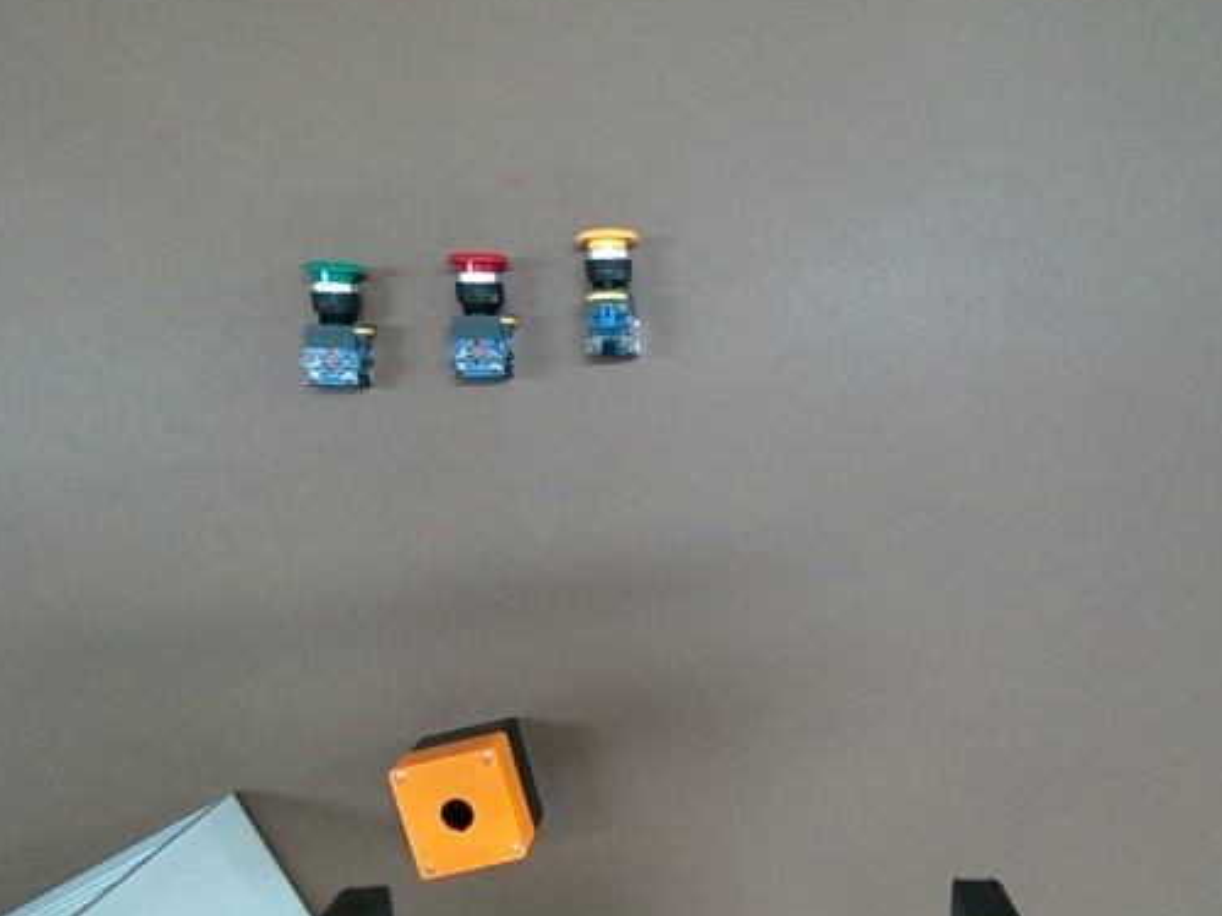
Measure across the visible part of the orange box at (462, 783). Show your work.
Physical span ≈ 9.0 cm
Edges: (448, 733), (486, 865)
Span in pixels = √((486 - 448)² + (865 - 733)²) = 137 px
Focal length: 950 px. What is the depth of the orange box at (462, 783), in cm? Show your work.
Distance = focal length × physical span / span in pixels = 950 × 9.0 / 137 = 62.4 cm
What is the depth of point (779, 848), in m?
0.68
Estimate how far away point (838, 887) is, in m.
0.69
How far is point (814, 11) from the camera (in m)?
0.59
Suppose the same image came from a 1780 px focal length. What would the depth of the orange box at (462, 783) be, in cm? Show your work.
Distance = focal length × physical span / span in pixels = 1780 × 9.0 / 137 = 116.9 cm
